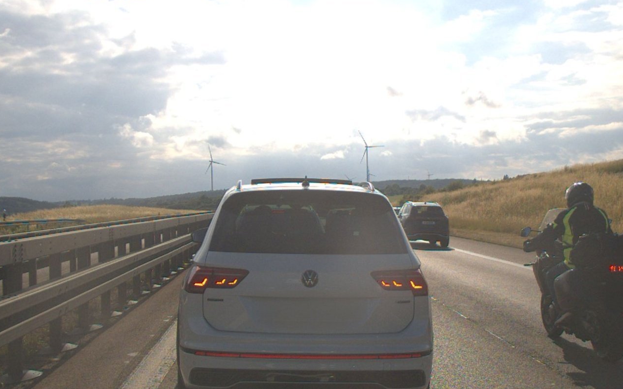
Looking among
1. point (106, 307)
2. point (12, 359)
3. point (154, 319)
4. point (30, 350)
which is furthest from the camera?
point (106, 307)

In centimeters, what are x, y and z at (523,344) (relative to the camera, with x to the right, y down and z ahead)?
(233, 157, 876)

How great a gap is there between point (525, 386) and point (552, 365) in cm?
111

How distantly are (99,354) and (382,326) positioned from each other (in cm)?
400

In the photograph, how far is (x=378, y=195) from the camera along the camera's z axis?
5.29 m

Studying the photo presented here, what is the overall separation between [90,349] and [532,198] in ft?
179

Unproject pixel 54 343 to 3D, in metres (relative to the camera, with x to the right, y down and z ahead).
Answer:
(-2.87, 1.58, 8.74)

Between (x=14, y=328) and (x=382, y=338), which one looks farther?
(x=14, y=328)

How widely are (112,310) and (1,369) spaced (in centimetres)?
360

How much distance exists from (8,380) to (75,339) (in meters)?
2.53

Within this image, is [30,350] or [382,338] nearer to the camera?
[382,338]

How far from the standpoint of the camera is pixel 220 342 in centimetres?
525

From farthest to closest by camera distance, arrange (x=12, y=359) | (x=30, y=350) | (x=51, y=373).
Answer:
(x=30, y=350), (x=12, y=359), (x=51, y=373)

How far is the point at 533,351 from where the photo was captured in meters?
8.34

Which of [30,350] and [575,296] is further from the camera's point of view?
[30,350]

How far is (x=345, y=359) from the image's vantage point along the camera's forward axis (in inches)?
197

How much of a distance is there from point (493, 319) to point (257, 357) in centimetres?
639

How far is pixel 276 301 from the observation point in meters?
5.06

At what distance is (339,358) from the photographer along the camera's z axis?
16.4ft

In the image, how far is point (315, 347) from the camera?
17.2 ft

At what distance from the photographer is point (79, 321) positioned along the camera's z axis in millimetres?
10694

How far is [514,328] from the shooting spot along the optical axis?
10.0 m

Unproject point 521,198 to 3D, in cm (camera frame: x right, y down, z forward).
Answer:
(1616, 30, 6152)
